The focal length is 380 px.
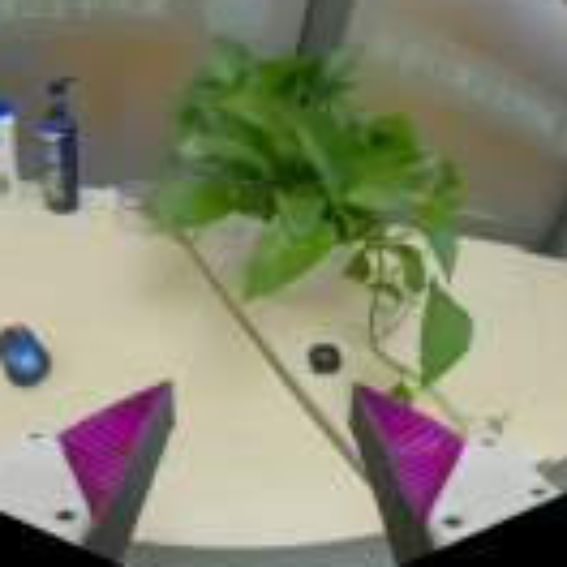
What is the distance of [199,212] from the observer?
392 millimetres

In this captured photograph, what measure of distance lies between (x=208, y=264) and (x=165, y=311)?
121 millimetres

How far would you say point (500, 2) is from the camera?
536 millimetres

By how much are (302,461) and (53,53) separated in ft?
2.688

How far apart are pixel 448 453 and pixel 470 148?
89.2 cm

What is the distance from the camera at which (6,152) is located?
480 mm

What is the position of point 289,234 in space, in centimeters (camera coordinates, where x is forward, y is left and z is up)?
(36.0, -0.6, 4.7)

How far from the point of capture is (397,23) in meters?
0.583

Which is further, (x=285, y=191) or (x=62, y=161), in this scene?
(x=62, y=161)

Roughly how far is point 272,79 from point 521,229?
985 mm

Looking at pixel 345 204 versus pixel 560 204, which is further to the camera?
pixel 560 204

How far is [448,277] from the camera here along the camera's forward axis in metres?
0.344

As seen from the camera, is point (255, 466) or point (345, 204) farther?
point (345, 204)

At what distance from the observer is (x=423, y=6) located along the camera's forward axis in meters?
0.557

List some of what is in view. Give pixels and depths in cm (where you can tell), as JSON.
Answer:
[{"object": "cream table", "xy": [234, 414], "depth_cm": 41.7}, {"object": "leafy green potted plant", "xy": [320, 178]}, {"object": "small dark blue mouse", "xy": [19, 354], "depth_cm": 34.4}]

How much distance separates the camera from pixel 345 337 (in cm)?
55.2

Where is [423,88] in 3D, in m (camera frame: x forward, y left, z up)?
(0.685, -0.306, 0.408)

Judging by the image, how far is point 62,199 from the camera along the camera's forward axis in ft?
1.845
